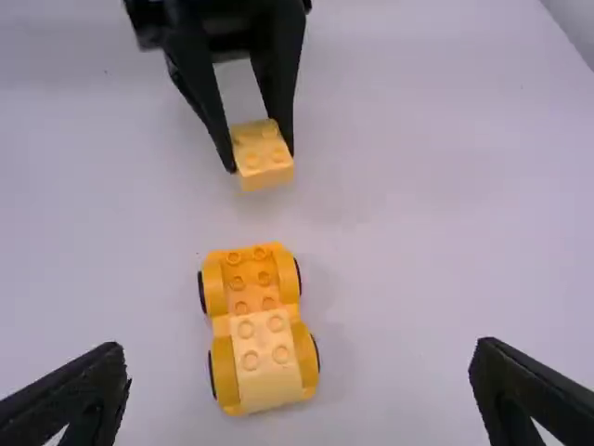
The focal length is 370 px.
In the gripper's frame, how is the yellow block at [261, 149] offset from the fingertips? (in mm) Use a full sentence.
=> In the gripper's frame, the offset from the fingertips to the yellow block at [261, 149] is 23 mm left, 21 mm up and 140 mm forward.
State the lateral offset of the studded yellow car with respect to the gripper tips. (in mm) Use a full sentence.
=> The horizontal offset in the image from the tool tip to the studded yellow car is 19 mm left.
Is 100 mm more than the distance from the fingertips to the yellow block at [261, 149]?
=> No
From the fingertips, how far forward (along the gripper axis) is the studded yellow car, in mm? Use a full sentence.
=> Depth-wise, along the approach, the studded yellow car lies in front of the fingers by 68 mm.
